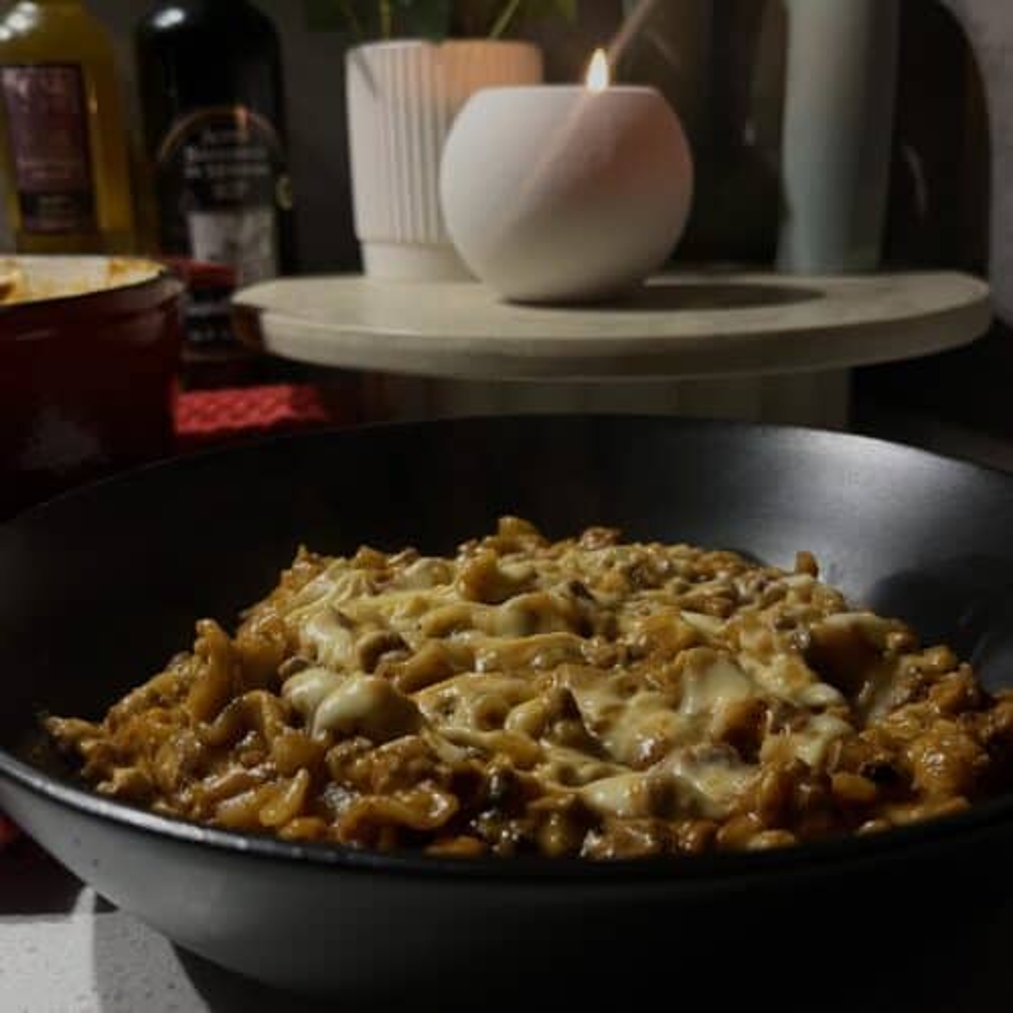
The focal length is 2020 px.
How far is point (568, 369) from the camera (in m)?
0.747
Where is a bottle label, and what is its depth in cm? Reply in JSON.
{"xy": [223, 189], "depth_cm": 89.8}
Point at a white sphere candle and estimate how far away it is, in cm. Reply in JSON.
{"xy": [566, 189], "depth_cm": 81.5}
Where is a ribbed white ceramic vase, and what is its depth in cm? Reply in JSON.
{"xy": [414, 142], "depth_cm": 92.0}
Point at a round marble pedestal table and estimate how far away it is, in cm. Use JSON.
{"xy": [618, 339], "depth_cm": 74.5}
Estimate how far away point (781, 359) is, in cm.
75.6
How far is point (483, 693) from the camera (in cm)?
56.0
